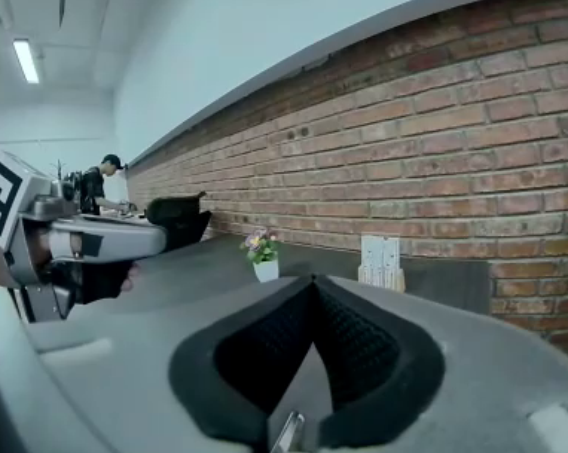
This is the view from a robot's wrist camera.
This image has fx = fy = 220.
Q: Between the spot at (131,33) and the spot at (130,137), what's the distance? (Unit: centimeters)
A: 130.1 cm
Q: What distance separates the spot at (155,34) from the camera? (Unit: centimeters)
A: 138.3 cm
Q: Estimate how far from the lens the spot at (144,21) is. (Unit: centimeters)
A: 160.6 cm
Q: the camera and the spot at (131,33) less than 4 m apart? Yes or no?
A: Yes
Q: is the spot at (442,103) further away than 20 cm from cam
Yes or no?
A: Yes
